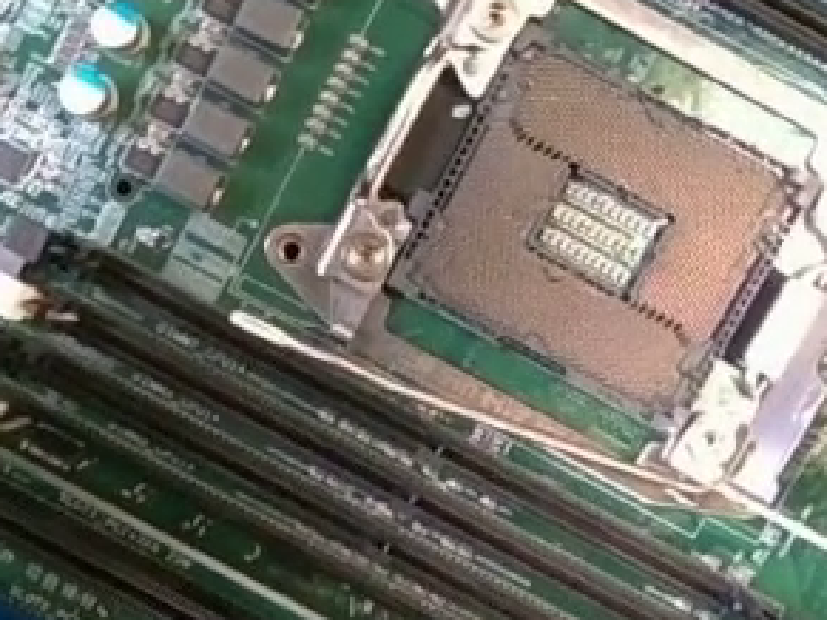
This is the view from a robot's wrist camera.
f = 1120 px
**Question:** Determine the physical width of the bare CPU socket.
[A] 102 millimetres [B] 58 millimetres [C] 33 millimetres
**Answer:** B

